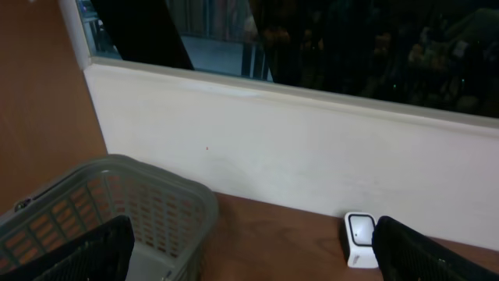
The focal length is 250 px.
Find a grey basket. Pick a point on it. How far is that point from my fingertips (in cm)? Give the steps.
Where the fingertips would meet: at (248, 230), depth ≈ 9.5 cm
Grey basket: at (115, 186), depth ≈ 53.3 cm
Forward = object depth − fingertip depth = 53.3 − 9.5 = 43.8 cm
Right of the fingertips ≈ -28.8 cm
Down from the fingertips ≈ 6.4 cm
Distance = √(forward² + right² + down²) = √(43.8² + (-28.8)² + 6.4²) = 52.8 cm
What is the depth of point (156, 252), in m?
0.611
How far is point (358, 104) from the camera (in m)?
0.593
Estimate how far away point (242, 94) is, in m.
0.635
